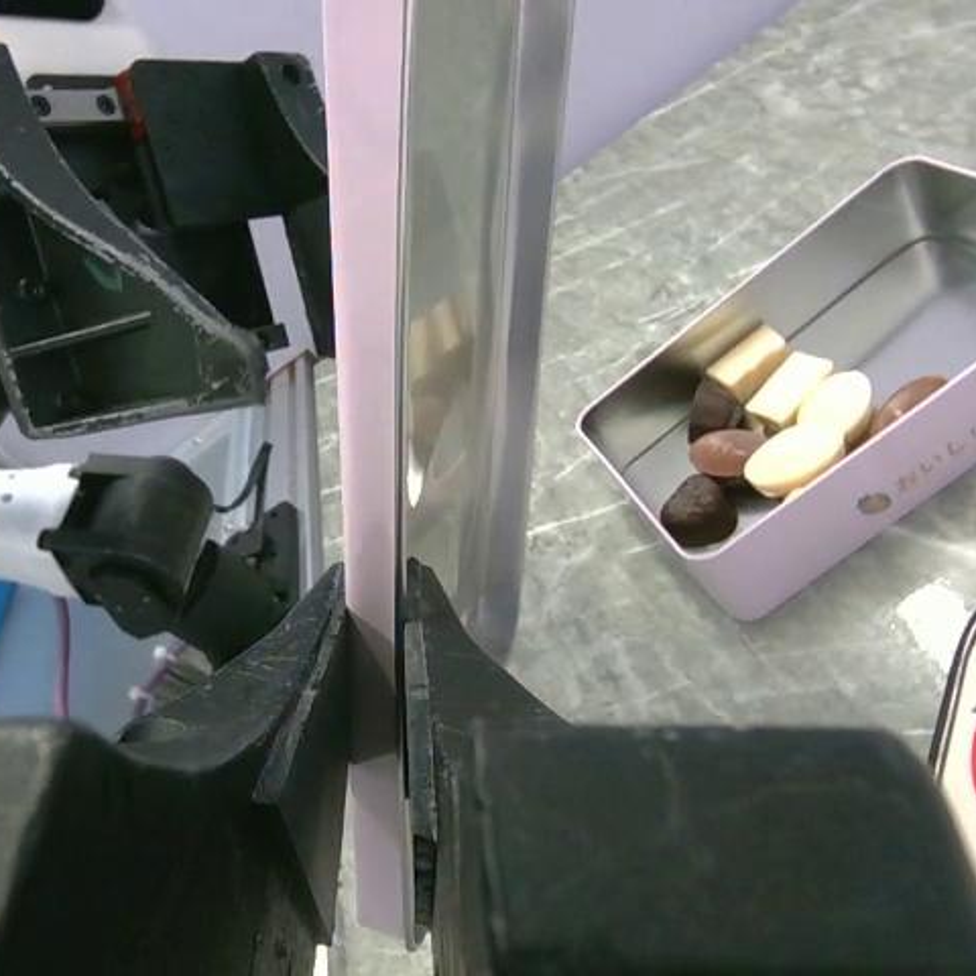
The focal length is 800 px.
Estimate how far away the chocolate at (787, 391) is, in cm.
35.2
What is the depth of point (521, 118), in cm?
14.4
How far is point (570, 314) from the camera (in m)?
0.523
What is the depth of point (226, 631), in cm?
48.2
